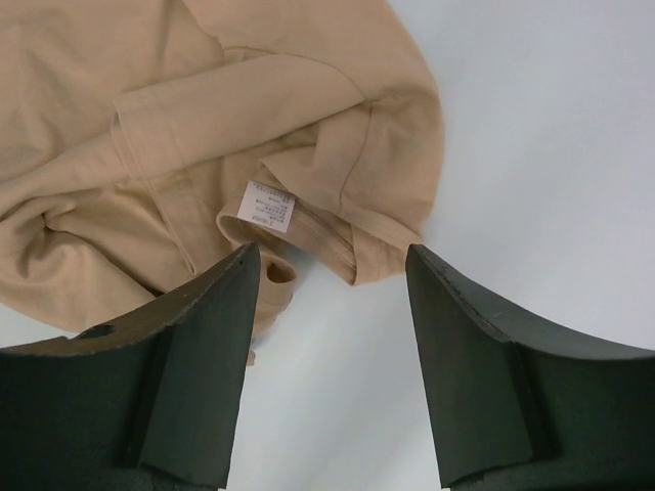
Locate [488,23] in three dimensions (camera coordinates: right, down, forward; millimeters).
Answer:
(117, -169, 297)

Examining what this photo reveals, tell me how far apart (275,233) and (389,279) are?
0.099 meters

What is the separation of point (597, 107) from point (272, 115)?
0.842 ft

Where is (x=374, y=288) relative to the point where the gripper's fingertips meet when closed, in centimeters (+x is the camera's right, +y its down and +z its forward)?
(3.3, 1.4, 15.3)

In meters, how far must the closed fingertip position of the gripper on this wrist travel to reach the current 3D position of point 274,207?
0.108

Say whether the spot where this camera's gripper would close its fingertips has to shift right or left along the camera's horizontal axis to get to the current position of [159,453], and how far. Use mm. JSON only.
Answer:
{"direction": "left", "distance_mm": 31}

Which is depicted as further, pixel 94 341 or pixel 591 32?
pixel 591 32

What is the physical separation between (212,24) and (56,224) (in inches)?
6.35

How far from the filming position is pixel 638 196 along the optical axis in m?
0.327

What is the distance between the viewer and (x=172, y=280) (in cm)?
25.7

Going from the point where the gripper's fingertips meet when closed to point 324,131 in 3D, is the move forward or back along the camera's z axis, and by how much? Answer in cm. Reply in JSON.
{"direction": "forward", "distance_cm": 10.0}

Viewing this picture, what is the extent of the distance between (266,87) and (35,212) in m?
0.152

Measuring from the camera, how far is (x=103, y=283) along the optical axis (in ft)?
0.807

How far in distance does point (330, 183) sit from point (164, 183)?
10.7cm

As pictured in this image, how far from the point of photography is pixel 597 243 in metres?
0.326

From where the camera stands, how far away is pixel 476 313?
0.090m

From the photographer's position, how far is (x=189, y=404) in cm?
8.7

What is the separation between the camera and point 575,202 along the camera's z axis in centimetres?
31.8

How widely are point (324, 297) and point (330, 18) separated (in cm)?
19.2

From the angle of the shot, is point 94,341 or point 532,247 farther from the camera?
point 532,247

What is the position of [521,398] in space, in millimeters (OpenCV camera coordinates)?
(31, 24, 64)

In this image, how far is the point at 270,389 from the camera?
0.969 feet

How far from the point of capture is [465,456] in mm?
92

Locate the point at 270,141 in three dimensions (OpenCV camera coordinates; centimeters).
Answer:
(-4.1, -7.1, 26.6)

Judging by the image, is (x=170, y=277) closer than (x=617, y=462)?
No
